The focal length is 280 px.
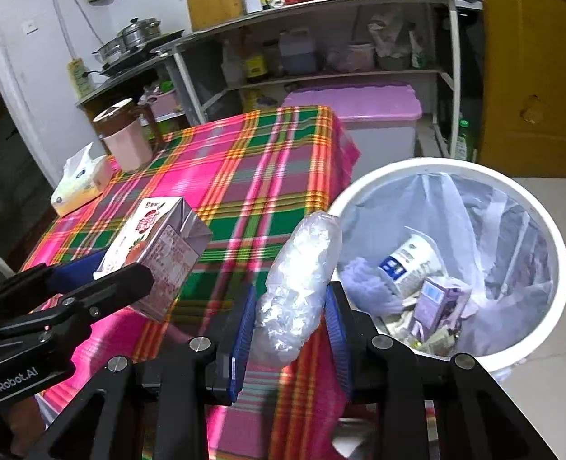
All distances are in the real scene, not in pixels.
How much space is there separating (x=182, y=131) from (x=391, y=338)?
58.5 cm

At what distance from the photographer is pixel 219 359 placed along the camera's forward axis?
0.074m

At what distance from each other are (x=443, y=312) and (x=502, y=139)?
37.49 inches

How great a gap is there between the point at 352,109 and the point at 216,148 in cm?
61.5

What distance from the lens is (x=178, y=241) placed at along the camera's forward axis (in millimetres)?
154

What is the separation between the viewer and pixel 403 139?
0.846 meters

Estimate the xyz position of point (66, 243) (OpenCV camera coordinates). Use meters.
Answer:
(-0.380, 0.027, 0.377)

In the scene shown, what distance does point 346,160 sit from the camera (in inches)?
18.94

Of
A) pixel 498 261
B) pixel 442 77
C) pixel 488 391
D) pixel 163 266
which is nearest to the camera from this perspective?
pixel 488 391

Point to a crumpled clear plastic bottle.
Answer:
[299, 279]

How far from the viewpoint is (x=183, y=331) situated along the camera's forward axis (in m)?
0.218

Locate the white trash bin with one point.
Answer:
(556, 243)

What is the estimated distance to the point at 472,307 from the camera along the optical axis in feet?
0.951

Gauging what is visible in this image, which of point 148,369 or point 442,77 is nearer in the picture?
point 148,369

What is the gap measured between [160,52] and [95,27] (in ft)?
2.706

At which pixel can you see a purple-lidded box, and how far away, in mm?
(357,108), 874 mm

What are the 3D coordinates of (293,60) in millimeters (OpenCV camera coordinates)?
(45, -738, 1050)

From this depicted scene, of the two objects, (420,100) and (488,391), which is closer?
(488,391)

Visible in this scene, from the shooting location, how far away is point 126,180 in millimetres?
474

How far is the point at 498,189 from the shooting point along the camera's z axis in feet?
0.789
